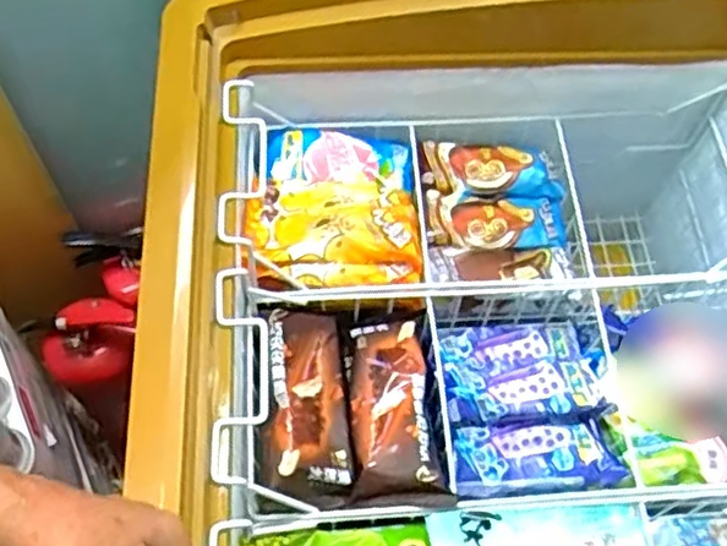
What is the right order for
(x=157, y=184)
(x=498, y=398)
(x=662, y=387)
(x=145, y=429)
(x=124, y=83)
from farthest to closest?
(x=124, y=83) > (x=662, y=387) > (x=498, y=398) > (x=157, y=184) > (x=145, y=429)

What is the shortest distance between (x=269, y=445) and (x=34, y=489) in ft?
1.04

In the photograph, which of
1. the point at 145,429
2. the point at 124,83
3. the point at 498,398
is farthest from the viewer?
the point at 124,83

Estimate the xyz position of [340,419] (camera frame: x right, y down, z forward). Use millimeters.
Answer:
(-22, 141, 748)

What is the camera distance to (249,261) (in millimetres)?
748

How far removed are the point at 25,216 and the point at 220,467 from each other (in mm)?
513

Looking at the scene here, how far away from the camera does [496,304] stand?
2.831 feet

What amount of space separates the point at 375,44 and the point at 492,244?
25.2 cm

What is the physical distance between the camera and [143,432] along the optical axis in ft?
2.09

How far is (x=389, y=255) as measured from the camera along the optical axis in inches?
31.58

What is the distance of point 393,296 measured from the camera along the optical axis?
2.579 ft

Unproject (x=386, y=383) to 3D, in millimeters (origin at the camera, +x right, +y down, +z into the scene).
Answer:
(22, 108, 754)

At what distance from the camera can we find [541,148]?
0.93m

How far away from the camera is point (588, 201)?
40.79 inches

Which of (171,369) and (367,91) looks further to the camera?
(367,91)

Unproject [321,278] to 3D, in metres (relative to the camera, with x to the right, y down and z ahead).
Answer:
(-0.043, 0.006, 0.789)

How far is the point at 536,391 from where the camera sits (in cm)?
79.2

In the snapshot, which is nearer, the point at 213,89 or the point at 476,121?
the point at 213,89

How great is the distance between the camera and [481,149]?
2.961 ft

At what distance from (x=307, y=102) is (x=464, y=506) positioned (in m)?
0.45

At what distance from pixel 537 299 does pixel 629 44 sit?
28.5cm

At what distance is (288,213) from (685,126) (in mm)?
486

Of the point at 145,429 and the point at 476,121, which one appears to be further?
the point at 476,121
